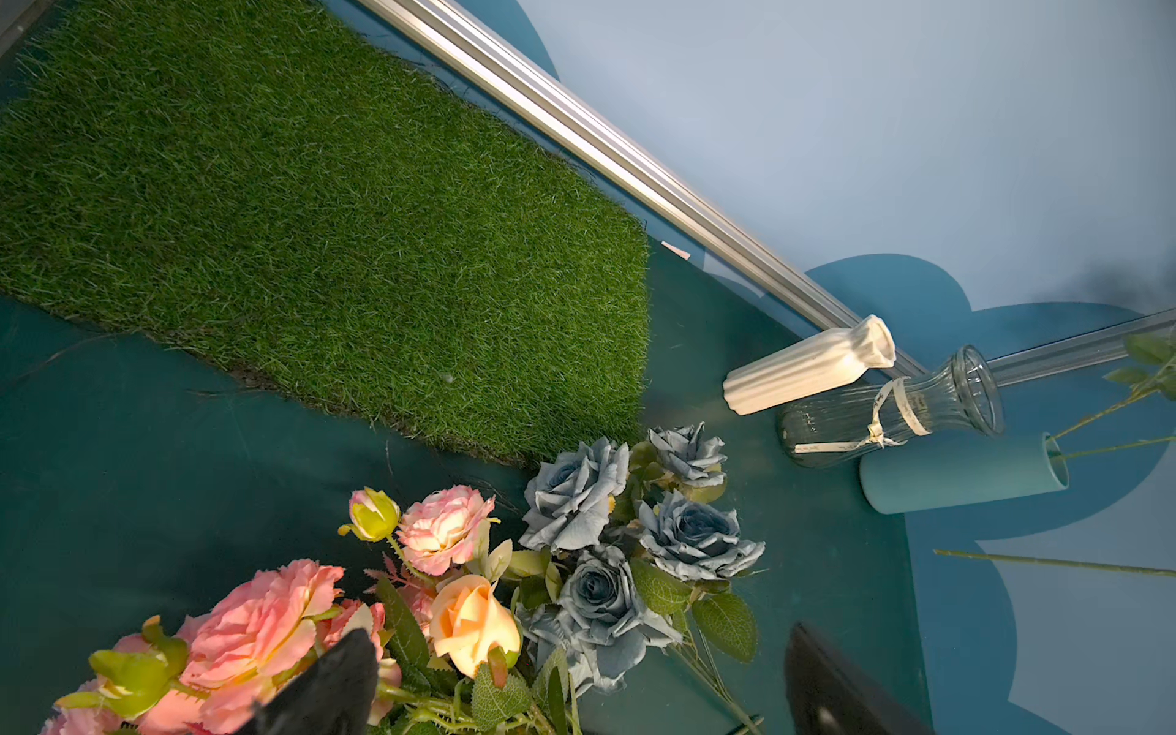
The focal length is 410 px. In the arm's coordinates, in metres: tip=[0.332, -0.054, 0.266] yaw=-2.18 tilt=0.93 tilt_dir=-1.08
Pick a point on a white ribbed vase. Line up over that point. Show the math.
White ribbed vase: pixel (827, 361)
Going straight down, the gripper lands at: (411, 580)
Error right in the picture: about 0.367 m
Error up in the picture: about 0.188 m
Picture right, in the arm's axes = (cos(yaw), sin(yaw)) = (cos(-2.18), sin(-2.18)) = (-0.572, -0.820)
Picture up, in the arm's axes = (-sin(yaw), cos(yaw)) = (0.820, -0.572)
Move = error right * picture right + error up * picture up = 0.367 * (-0.572, -0.820) + 0.188 * (0.820, -0.572) = (-0.056, -0.408) m
Goal = tip + move = (0.332, -0.054) + (-0.056, -0.408) = (0.276, -0.462) m
Length of the move = sqrt((-0.056)^2 + (-0.408)^2) = 0.412 m
Lined up before moving (within 0.02 m)? 0.412 >= 0.02, so no
